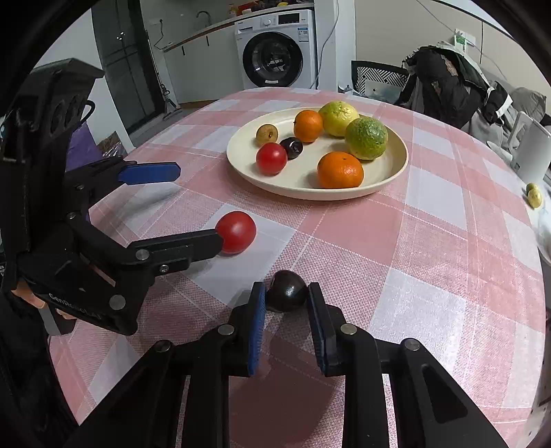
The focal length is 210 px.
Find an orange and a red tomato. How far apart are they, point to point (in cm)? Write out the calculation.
Orange: pixel (339, 170), depth ~ 15.9 cm
Red tomato: pixel (236, 227), depth ~ 13.9 cm
Difference in the image plane ~ 8.9 cm
Depth difference = 15.9 - 13.9 = 2.0 cm
Distance = sqrt(difference in the image plane**2 + depth difference**2) = sqrt(8.9**2 + 2.0**2) = 9.1 cm
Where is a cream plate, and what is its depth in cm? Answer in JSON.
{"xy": [297, 181], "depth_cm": 19.6}
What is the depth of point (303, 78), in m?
1.110
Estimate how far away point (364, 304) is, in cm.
12.5
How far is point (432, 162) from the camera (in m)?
0.214
